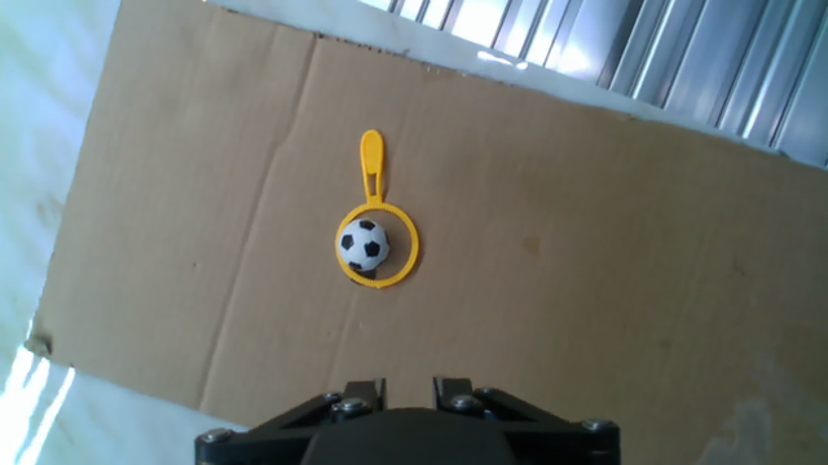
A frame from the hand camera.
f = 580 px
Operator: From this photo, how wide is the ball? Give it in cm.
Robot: 3.4 centimetres
